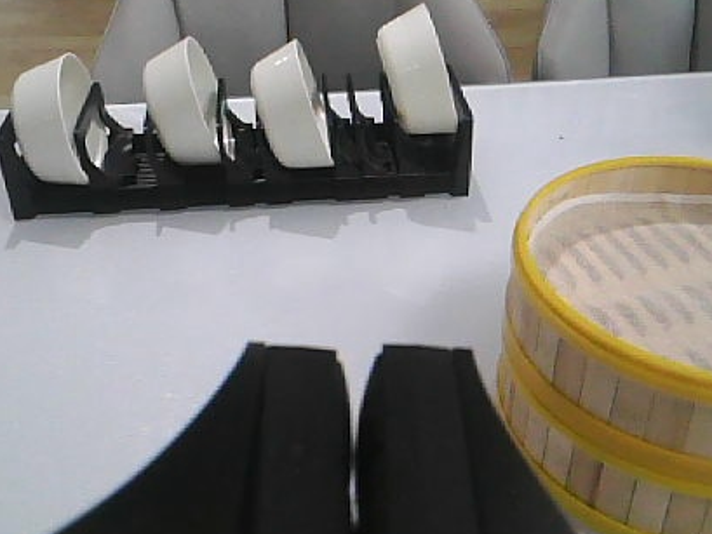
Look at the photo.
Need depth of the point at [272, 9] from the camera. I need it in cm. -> 105.2 cm.
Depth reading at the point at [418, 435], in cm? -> 9.4 cm.
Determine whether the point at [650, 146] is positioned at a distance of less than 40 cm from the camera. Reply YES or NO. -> NO.
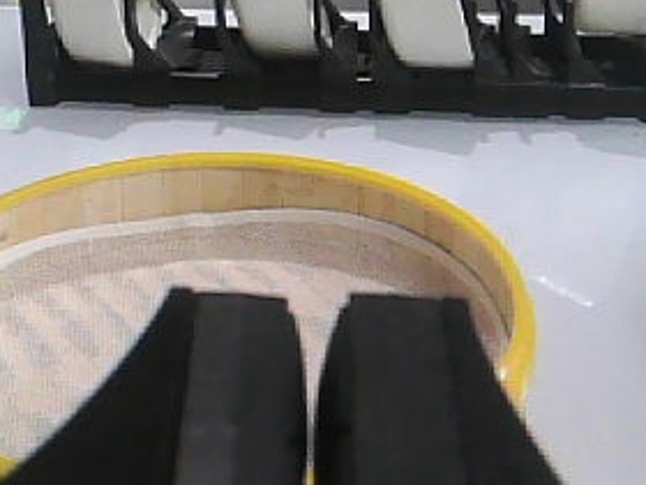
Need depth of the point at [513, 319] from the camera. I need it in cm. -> 38.4 cm.
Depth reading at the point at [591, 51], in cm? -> 72.3 cm.
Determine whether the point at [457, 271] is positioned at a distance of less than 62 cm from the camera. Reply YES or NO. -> YES.
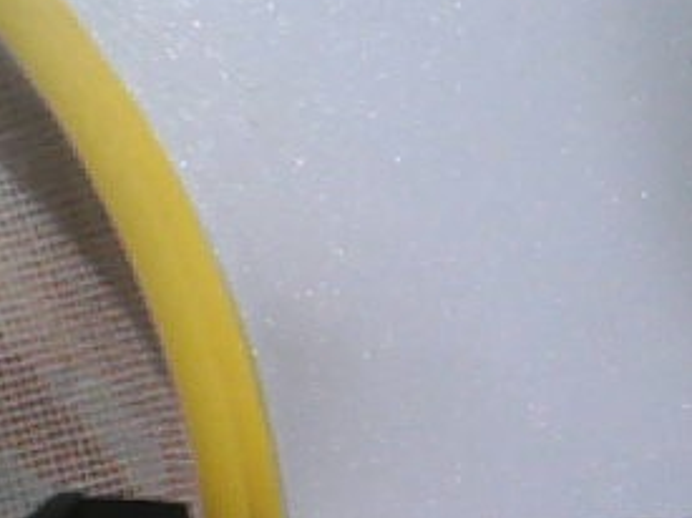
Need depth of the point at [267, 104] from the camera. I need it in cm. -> 19.4 cm.
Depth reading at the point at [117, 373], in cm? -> 15.3 cm.
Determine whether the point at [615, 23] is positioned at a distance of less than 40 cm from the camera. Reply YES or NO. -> YES.
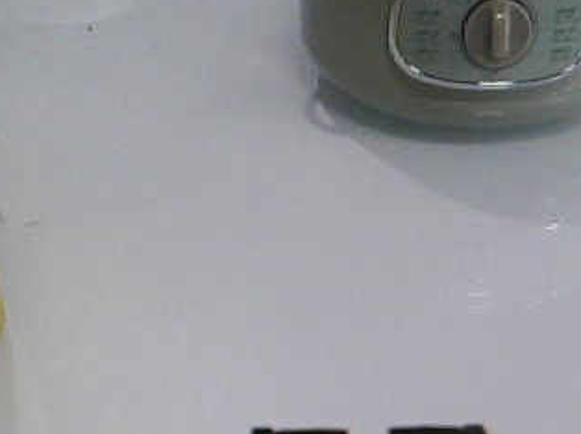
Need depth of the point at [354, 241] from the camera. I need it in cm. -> 50.9 cm.
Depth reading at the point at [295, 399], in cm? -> 41.4 cm.
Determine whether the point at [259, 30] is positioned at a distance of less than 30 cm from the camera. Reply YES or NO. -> NO.
